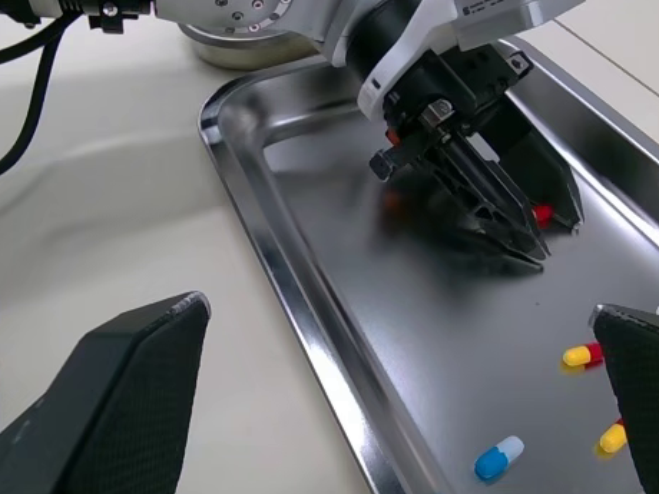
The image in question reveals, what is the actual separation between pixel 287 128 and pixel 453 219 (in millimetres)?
115

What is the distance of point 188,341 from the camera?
3.61 inches

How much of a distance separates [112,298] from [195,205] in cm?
6.5

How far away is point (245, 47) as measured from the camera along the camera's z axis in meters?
0.356

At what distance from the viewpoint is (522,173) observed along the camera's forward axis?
0.919 ft

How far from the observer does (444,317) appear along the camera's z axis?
24.1 cm

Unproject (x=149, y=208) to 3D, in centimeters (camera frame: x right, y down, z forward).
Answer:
(-9.3, -1.9, 29.4)

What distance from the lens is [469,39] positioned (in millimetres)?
218

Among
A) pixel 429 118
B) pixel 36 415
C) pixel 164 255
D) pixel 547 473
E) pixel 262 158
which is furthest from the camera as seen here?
pixel 262 158

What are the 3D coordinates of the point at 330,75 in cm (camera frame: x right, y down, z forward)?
(0.1, -10.0, 33.3)

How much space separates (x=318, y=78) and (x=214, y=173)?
84 millimetres

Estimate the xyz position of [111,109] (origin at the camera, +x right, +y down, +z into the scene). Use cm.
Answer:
(-13.4, -8.4, 35.2)

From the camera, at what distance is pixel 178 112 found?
0.347m

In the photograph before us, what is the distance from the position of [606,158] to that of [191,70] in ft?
0.861

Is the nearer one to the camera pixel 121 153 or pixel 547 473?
pixel 547 473

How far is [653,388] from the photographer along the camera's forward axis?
0.080 m

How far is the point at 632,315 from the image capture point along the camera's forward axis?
9.0 centimetres

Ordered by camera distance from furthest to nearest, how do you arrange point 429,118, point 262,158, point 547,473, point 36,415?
1. point 262,158
2. point 429,118
3. point 547,473
4. point 36,415

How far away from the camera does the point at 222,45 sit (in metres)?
0.358

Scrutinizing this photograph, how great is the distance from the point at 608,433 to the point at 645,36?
1.039 ft

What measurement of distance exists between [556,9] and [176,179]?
0.665ft

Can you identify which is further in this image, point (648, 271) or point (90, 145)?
point (90, 145)

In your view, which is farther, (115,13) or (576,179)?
(576,179)
